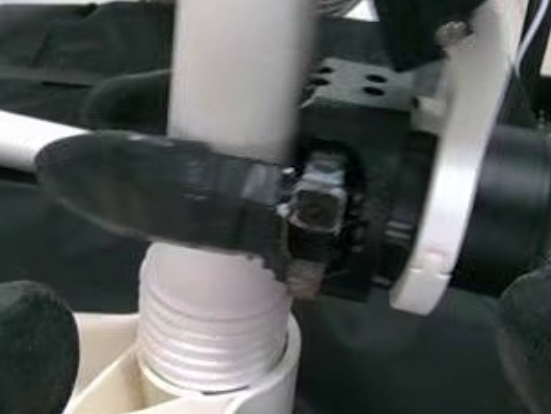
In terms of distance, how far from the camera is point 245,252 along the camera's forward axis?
0.192 meters

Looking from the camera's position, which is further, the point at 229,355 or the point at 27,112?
the point at 27,112

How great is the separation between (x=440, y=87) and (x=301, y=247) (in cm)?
5.2

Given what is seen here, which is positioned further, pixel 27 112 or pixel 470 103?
pixel 27 112

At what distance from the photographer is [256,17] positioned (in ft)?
0.576

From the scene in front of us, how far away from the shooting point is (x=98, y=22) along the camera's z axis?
519mm

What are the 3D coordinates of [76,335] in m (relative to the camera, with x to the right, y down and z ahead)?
(-0.028, 0.018, 0.100)

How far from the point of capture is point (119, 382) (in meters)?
0.228

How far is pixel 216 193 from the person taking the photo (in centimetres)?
18.3

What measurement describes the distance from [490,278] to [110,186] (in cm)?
10.6

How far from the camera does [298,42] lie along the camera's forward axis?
0.606ft

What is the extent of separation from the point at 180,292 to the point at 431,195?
7.8cm

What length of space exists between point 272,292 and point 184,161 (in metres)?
0.054

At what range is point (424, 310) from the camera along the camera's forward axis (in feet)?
0.654

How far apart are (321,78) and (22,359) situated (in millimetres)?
136

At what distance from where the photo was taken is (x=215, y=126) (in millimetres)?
190

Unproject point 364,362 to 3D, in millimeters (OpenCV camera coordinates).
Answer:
(30, 53, 250)

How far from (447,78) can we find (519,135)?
0.119 feet

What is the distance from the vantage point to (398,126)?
18.8 centimetres

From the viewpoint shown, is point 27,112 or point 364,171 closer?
point 364,171

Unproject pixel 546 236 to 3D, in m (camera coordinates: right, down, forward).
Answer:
(0.072, 0.008, 0.200)
